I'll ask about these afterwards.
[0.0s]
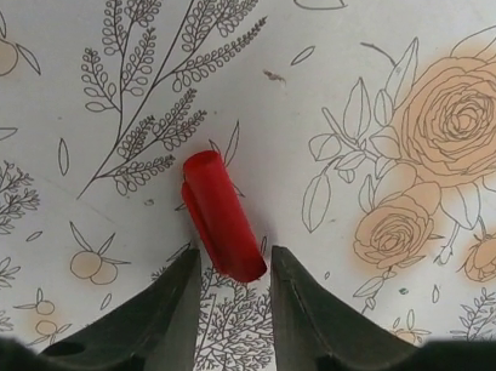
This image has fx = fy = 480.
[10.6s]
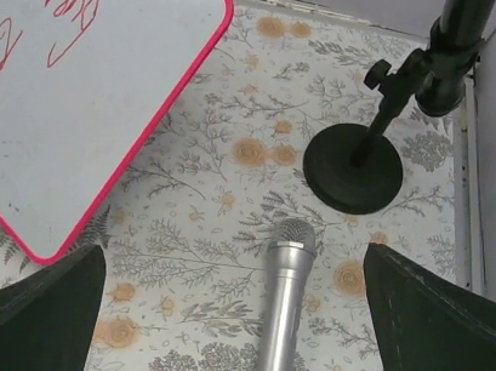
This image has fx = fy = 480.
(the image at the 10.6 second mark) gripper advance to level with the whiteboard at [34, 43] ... 12.4 in
